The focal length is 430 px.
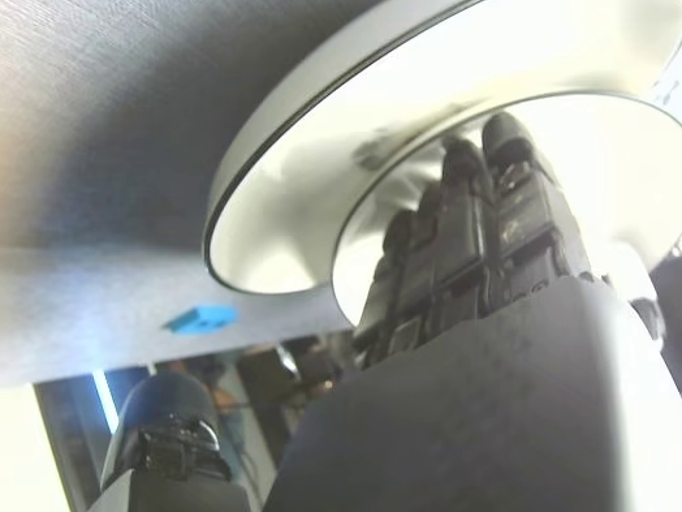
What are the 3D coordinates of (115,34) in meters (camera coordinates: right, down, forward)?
(-0.046, -0.045, 0.094)

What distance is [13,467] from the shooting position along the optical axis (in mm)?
433

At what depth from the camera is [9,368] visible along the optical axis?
23.5 cm

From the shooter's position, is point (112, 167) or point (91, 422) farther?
point (91, 422)

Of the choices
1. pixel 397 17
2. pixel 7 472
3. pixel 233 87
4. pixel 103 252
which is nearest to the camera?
pixel 397 17

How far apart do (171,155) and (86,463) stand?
480mm

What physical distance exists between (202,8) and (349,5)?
1.43 inches

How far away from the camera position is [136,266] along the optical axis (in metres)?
0.192

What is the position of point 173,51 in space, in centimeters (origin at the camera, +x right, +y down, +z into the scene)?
(-3.8, -4.6, 10.3)

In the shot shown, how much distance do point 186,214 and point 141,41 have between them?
80mm

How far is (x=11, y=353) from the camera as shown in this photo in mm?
219

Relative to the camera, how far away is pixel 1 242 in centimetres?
13.9

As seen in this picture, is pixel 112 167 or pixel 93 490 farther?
pixel 93 490

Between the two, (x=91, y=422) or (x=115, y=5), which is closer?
(x=115, y=5)

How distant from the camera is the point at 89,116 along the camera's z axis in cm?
11.0

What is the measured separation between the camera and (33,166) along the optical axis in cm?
11.7

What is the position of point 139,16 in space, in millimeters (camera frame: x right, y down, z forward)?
(-40, -48, 92)

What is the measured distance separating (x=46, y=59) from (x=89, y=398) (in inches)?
20.56

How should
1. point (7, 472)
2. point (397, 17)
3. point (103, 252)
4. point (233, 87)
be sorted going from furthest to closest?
point (7, 472)
point (103, 252)
point (233, 87)
point (397, 17)

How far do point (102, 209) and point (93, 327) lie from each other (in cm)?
11.7

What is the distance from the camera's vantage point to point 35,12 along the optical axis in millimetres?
83

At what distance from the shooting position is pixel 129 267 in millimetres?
190
